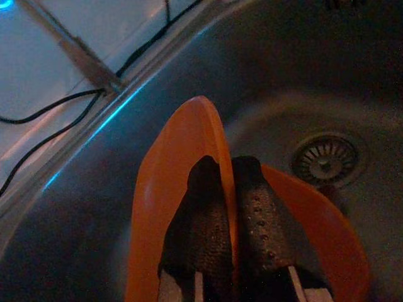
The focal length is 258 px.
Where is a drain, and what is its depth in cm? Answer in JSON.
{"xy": [325, 157], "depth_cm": 36.4}
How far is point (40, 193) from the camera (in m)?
0.335
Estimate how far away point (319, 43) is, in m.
0.329
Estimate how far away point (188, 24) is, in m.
0.400
